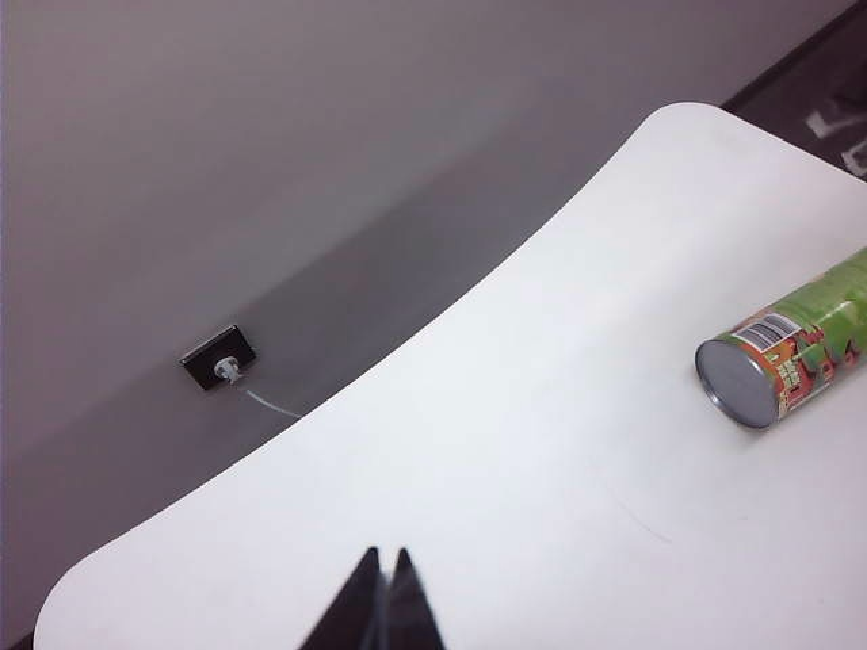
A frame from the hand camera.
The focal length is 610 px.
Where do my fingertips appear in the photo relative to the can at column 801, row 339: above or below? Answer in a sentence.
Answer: The fingertips appear below the can at column 801, row 339 in the photo.
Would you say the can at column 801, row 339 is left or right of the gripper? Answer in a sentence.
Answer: Measured against the claw, the can at column 801, row 339 lies right.
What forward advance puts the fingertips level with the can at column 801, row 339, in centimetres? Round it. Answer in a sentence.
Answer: Only counting the approach direction, the can at column 801, row 339 is forward of the fingertip plane by 27 centimetres.
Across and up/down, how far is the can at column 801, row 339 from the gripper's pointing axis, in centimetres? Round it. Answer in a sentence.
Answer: The sideways and vertical offset from the gripper's axis to the can at column 801, row 339 is 23 centimetres to the right and 12 centimetres down.
